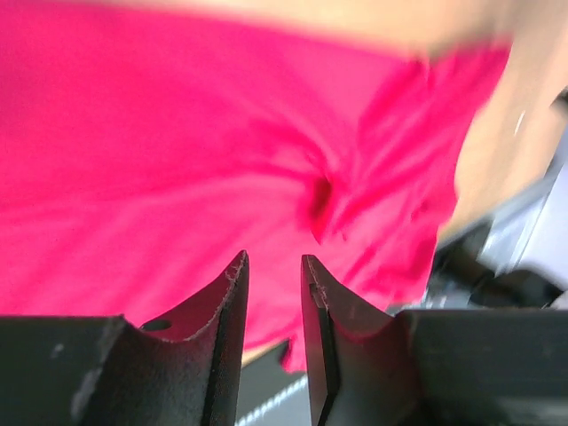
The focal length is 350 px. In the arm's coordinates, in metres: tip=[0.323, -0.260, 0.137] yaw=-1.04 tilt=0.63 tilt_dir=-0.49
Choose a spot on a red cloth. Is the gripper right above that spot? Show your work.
Red cloth: at (170, 142)
Going straight down, the gripper lands at: (183, 160)
Offset right in the picture ≈ -0.006 m
Offset up in the picture ≈ 0.015 m
Picture right, in the arm's axes = (cos(yaw), sin(yaw)) = (cos(-1.04), sin(-1.04)) = (0.506, -0.862)
Picture up, in the arm's axes = (-sin(yaw), cos(yaw)) = (0.862, 0.506)
Move = offset right × picture right + offset up × picture up = -0.006 × (0.506, -0.862) + 0.015 × (0.862, 0.506) = (0.010, 0.013) m
New position = tip + move = (0.323, -0.260) + (0.010, 0.013) = (0.333, -0.247) m
Length of the move = √(0.010² + 0.013²) = 0.016 m
Lined up (within 0.02 m)? 0.016 < 0.02, so yes
